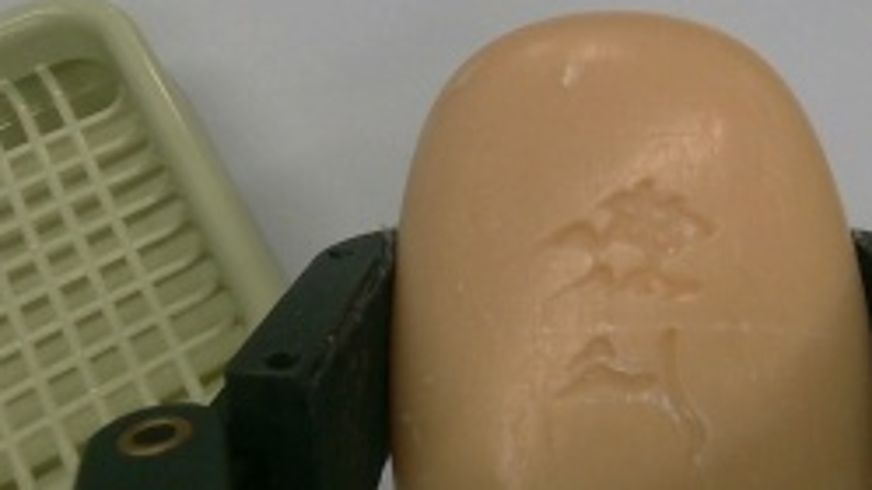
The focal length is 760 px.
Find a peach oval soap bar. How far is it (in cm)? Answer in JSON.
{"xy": [639, 449], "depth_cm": 7.2}
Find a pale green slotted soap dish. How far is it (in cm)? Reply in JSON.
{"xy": [40, 274], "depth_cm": 16.9}
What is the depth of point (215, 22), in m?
0.22
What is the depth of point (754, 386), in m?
0.07
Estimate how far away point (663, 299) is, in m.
0.08
